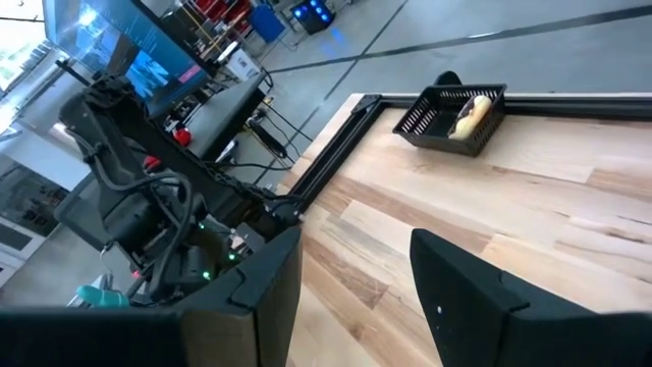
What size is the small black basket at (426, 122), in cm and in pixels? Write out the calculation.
True size ~ 16.1 cm
Opposite edges: (400, 120), (501, 120)
Size in the image = 501 - 400 = 101 px
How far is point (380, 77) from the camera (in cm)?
289.2
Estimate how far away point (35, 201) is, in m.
4.218
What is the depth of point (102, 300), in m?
0.471
